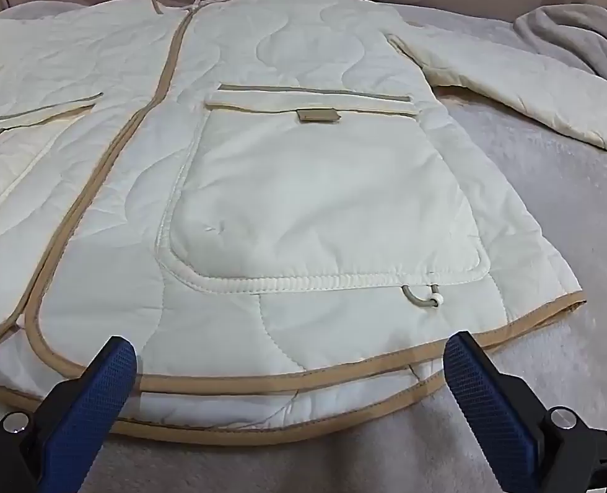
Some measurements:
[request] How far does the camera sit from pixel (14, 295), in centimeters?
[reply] Roughly 13.0 cm
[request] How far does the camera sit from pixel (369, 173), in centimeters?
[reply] Roughly 21.3 cm
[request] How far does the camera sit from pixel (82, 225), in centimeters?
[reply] Roughly 16.6 cm
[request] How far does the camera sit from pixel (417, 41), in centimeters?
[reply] Roughly 42.4 cm
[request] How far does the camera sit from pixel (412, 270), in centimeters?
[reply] Roughly 17.1 cm
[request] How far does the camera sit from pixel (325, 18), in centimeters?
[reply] Roughly 40.7 cm
